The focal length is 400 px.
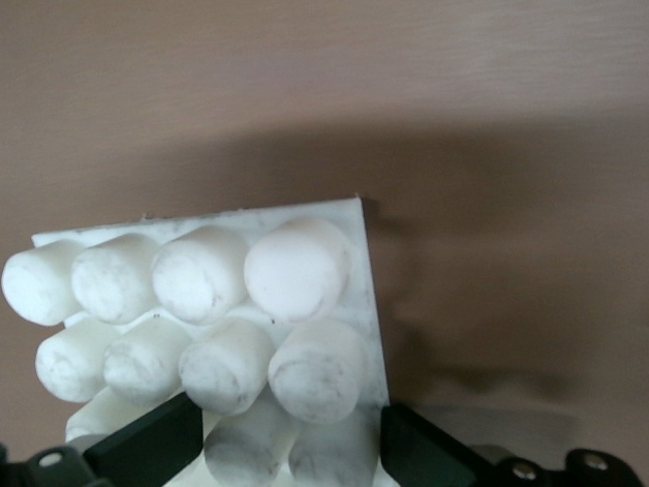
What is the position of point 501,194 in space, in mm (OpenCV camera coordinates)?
(47, -13, 106)

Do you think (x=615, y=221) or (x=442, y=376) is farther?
(x=442, y=376)

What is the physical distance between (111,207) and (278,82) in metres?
0.081

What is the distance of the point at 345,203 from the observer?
11.7cm

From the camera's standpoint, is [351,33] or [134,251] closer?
[351,33]

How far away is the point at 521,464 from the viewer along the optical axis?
96mm

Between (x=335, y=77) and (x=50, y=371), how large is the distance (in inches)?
5.44

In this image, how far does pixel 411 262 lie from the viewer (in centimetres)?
12.0

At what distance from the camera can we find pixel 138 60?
0.127m

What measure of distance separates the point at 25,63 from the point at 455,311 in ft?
0.553

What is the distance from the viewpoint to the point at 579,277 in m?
0.106

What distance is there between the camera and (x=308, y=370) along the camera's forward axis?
0.376 feet

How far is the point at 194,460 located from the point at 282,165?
0.348 ft

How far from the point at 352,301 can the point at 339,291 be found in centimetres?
1.2

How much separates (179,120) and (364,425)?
0.385ft

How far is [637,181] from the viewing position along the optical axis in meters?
0.095

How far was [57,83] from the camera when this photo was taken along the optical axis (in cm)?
13.9

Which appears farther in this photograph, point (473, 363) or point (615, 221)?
point (473, 363)

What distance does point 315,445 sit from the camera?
0.127m

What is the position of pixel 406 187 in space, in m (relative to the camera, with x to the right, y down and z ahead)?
(0.023, -0.016, 0.114)

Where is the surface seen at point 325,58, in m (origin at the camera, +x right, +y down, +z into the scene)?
(0.000, -0.051, 0.109)
